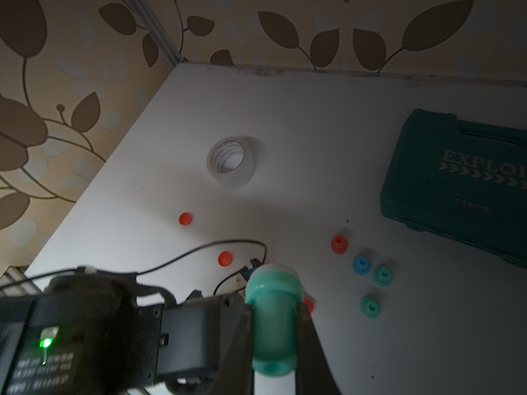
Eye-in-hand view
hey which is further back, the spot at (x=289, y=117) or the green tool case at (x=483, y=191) The spot at (x=289, y=117).
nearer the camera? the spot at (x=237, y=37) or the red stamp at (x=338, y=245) The red stamp at (x=338, y=245).
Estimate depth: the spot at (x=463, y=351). 27.7 centimeters.
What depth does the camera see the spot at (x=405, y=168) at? 33.9 centimeters.
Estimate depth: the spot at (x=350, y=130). 46.1 centimeters.
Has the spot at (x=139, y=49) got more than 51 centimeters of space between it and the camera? Yes.
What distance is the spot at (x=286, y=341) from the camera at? 7.4 centimeters.
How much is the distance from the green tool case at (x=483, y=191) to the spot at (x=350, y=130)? 24.3 centimeters.
